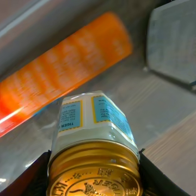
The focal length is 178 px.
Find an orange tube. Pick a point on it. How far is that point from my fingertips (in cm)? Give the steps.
Where the fingertips would meet: at (92, 161), depth ≈ 9.5 cm
Orange tube: at (29, 98), depth ≈ 9.6 cm
Ahead = object depth - fingertip depth = 9.6 - 9.5 = 0.1 cm
Right of the fingertips ≈ -3.5 cm
Down from the fingertips ≈ -3.4 cm
Straight-line distance = √(ahead² + right² + down²) = √(0.1² + (-3.5)² + (-3.4)²) = 4.9 cm
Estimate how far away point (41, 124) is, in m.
0.134
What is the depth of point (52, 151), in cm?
7.9
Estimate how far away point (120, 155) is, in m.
0.071
